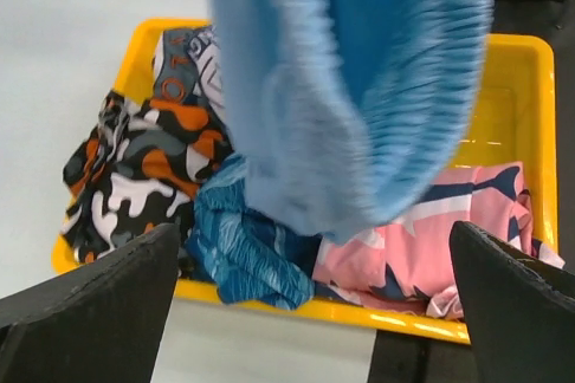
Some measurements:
For the longest reach from an image edge to the yellow bin at 514,115, should the arm enter from the right or left edge? left
Which image direction, left or right, takes a centred tool away from the yellow bin at 514,115? left
